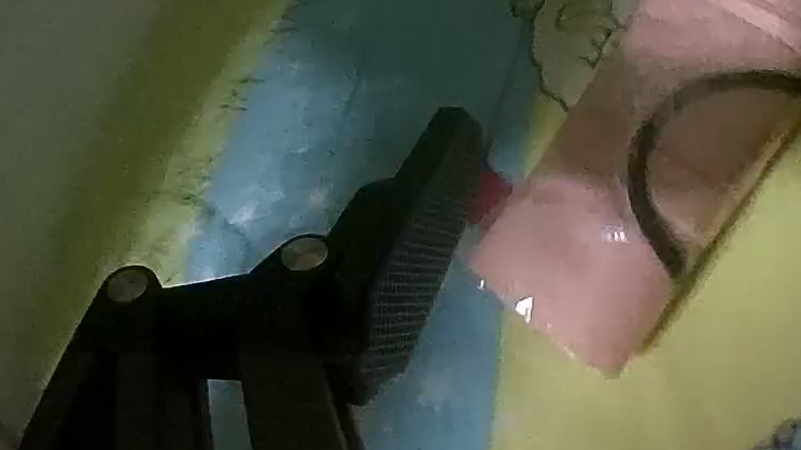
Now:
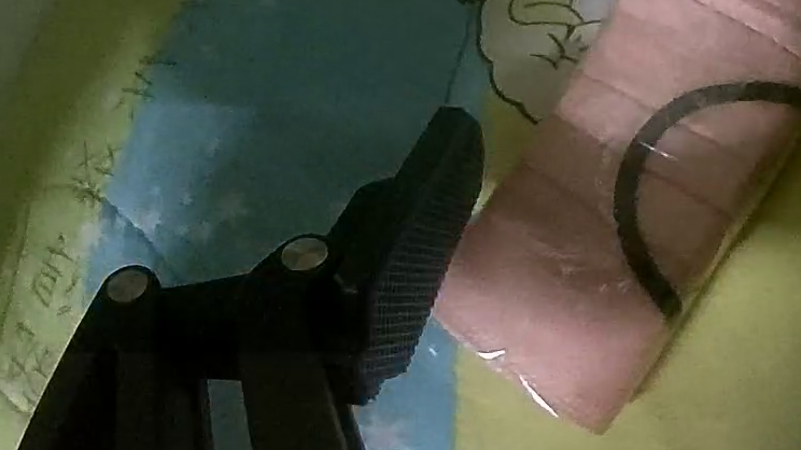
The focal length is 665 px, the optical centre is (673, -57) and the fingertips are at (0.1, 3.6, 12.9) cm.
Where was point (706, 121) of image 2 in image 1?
[709, 107]
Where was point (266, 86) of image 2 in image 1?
[346, 97]
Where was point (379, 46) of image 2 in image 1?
[445, 57]
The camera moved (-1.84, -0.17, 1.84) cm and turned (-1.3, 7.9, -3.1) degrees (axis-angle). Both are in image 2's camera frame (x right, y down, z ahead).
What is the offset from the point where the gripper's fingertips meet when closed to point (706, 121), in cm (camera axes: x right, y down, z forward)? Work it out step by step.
Match in image 1: (709, 107)
Lens distortion: small
Corrected for the turn = (709, 107) rotated by (1.3, -7.9, 3.1) degrees = (609, 91)
Shift in x = 609 - 706 = -97 px
Pixels from centre = 609 - 673 = -64 px
Depth = (focal length × move right - pixels from centre × move ahead) / shift = (665 × (-1.84) - (-64) × 1.84) / (-97) = (-1223.6 - (-117.76)) / (-97) = -1105.84 / (-97) = 11.4 cm
Right of the camera = (x - centre x) × depth / focal length = (706 - 673) × 11.4 / 665 = 0.6 cm
Down from the camera = (y - centre y) × depth / focal length = (121 - (-57)) × 11.4 / 665 = 3.1 cm
From the fingertips = (right, down, depth) - fingertips = (0.6, 3.1, 11.4) - (0.1, 3.6, 12.9) = (0.5, -0.5, -1.5) cm
Would the fingertips close on that exact spot? yes
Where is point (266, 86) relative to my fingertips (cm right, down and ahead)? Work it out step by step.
Match in image 1: (346, 97)
Lens distortion: too large to triangulate
Depth by eye ≈ 15.6 cm
Right of the camera ≈ -11.3 cm
Down from the camera ≈ 4.0 cm
From the fingertips = (right, down, depth) - fingertips = (-11.3, 4.0, 15.6) - (0.1, 3.6, 12.9) = (-11.4, 0.4, 2.7) cm
Would the fingertips close on that exact spot? no
